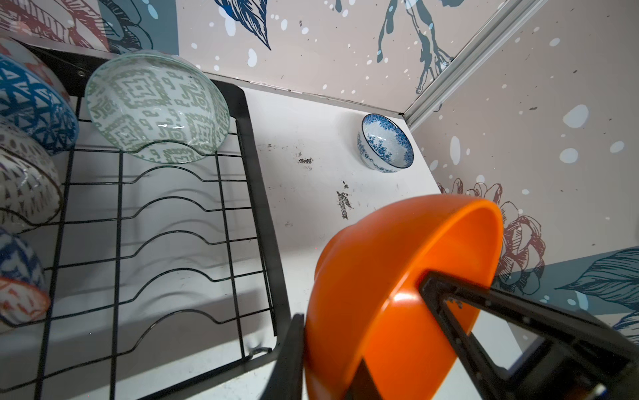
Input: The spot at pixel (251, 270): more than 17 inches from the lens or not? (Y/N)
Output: N
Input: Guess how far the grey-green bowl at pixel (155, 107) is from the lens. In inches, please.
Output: 10.2 inches
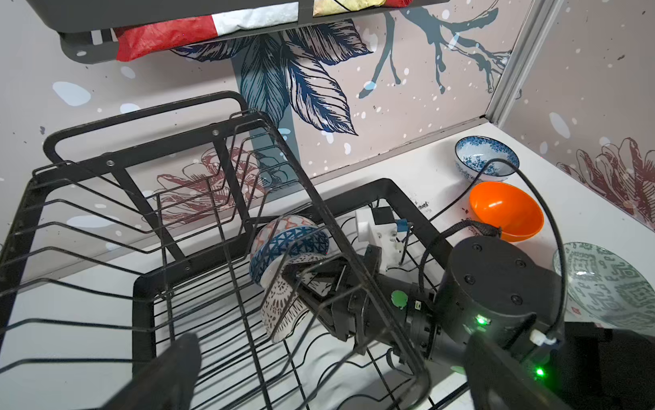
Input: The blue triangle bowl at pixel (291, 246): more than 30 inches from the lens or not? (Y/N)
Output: N
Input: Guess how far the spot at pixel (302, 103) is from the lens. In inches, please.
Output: 19.4 inches
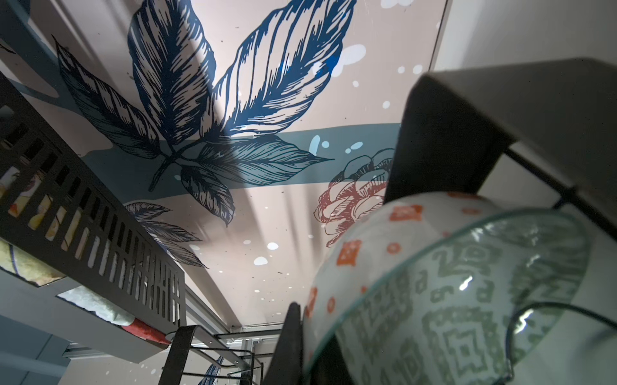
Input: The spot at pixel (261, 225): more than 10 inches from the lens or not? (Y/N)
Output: Y
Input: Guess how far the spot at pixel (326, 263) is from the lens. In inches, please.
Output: 3.3 inches
